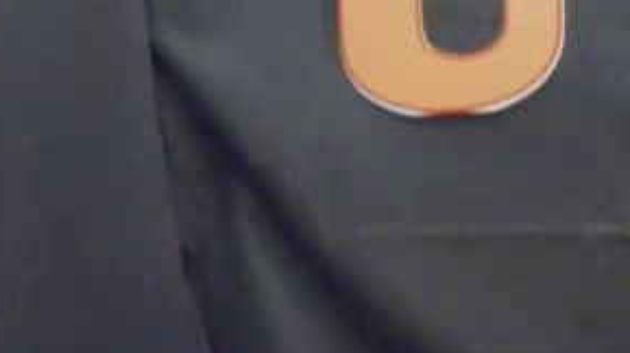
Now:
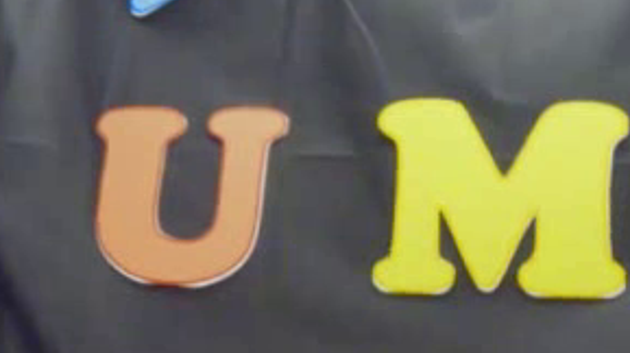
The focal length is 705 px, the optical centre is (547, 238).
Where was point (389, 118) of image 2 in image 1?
out of view
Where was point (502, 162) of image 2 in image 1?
out of view
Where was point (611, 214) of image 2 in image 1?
out of view
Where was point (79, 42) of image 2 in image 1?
out of view
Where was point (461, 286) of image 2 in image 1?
out of view
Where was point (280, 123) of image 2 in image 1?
out of view
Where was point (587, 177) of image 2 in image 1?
out of view
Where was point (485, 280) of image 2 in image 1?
out of view
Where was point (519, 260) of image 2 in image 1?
out of view
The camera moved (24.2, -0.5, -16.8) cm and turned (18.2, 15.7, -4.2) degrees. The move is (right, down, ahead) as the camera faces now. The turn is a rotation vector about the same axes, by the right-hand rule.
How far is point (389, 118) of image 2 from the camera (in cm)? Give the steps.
In image 1: out of view, so can't triangulate
Depth ≈ 98.4 cm
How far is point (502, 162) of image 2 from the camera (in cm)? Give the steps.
In image 1: out of view, so can't triangulate
Depth ≈ 98.9 cm
